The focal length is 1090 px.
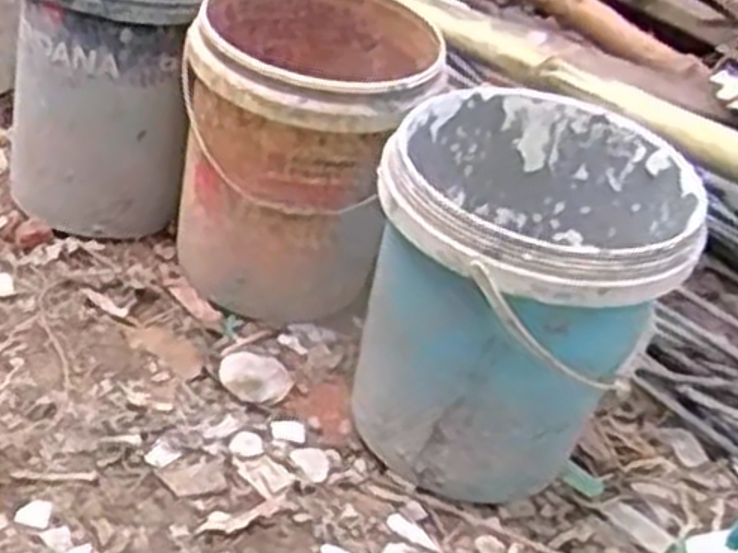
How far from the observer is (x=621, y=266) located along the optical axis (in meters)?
1.080

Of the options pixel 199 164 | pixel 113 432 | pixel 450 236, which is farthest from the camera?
pixel 199 164

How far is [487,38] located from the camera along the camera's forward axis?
1859 millimetres

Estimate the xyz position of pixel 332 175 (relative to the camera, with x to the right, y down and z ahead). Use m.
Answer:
(-0.046, -0.120, 1.302)

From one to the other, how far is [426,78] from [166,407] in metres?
0.494

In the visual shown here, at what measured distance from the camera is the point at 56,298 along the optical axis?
1.390 meters

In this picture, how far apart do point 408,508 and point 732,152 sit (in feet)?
2.399

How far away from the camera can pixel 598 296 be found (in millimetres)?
1080

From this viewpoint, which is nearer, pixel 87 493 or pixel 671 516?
pixel 87 493

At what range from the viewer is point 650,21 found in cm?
224.2

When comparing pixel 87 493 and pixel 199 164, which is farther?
pixel 199 164

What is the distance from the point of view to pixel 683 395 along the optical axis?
1490 millimetres

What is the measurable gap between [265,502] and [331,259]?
365mm

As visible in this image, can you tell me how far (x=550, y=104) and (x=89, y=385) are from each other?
62.4 cm

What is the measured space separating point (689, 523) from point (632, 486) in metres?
0.071

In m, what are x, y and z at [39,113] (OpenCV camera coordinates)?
(-0.448, -0.224, 1.439)

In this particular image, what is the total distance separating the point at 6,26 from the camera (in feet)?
5.790

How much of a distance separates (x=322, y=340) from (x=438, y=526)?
12.50 inches

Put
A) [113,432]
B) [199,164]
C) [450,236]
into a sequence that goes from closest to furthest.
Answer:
[450,236], [113,432], [199,164]

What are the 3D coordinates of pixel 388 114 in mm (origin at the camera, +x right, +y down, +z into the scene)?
(18, -183, 1262)

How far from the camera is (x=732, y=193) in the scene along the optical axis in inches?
65.00

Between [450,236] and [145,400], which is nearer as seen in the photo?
[450,236]

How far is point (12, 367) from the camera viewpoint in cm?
127.9
